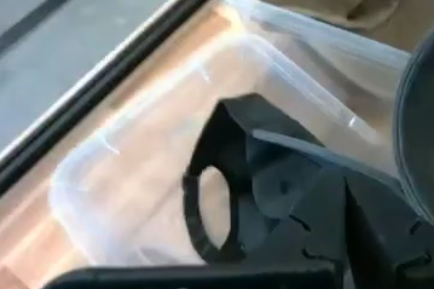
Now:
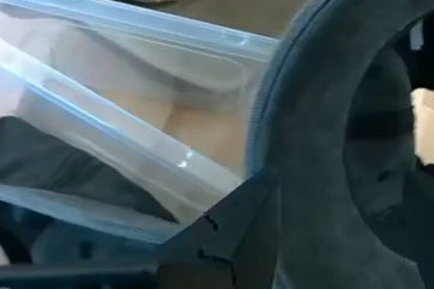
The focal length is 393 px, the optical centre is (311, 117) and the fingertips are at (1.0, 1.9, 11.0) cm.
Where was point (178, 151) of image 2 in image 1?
[349, 116]
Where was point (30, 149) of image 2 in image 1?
[270, 113]
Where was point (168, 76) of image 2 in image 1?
[345, 77]
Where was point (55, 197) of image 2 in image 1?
[290, 140]
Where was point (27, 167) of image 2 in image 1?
[269, 124]
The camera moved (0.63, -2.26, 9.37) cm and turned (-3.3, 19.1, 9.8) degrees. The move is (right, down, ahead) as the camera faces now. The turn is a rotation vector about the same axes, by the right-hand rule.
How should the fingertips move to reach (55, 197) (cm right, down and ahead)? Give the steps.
Match in image 1: (290, 140)
Lens distortion: small
With the camera's turn undone = (290, 140) rotated by (3.3, -19.1, -9.8) degrees = (155, 133)
Parallax in x = 155 − 55 = 100 px
Pixels from centre = 155 − 311 = -156 px
Depth = (focal length × move right − pixels from centre × move ahead) ÷ parallax = (393 × 0.63 − (-156) × 9.37) ÷ 100 = (247.59 − (-1461.72)) ÷ 100 = 1709.31 ÷ 100 = 17.1 cm
Right of the camera ≈ -11.3 cm
Down from the camera ≈ 3.5 cm
From the fingertips = (right, down, depth) − fingertips = (-11.3, 3.5, 17.1) − (1.0, 1.9, 11.0) = (-12.3, 1.6, 6.1) cm
Between the fingers? no
